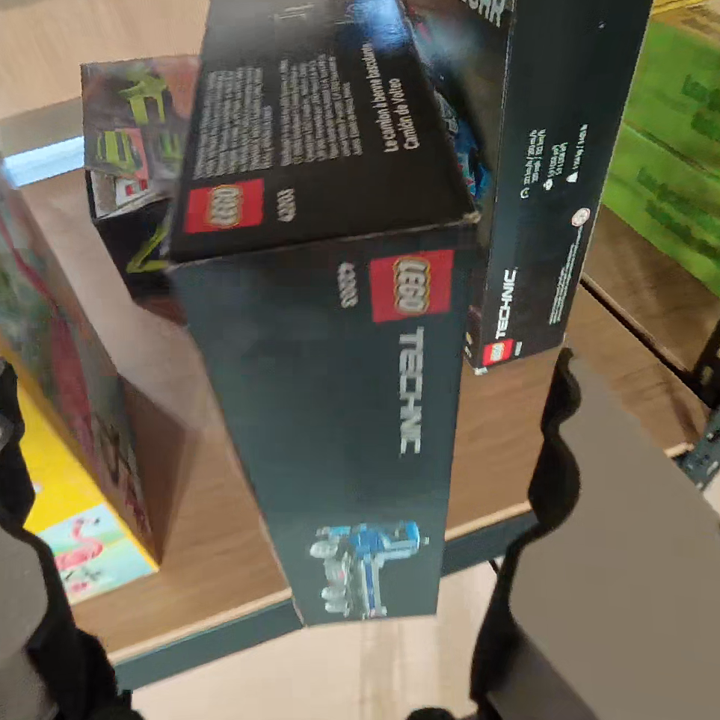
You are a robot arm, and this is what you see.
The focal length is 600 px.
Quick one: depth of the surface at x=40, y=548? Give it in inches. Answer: 2.8 inches
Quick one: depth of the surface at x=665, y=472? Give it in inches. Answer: 3.9 inches
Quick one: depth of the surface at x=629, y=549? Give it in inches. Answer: 3.3 inches
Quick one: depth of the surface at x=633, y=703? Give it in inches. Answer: 2.5 inches
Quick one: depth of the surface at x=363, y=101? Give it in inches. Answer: 7.3 inches
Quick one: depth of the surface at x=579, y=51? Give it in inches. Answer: 11.9 inches
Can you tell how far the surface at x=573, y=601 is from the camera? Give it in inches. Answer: 2.9 inches
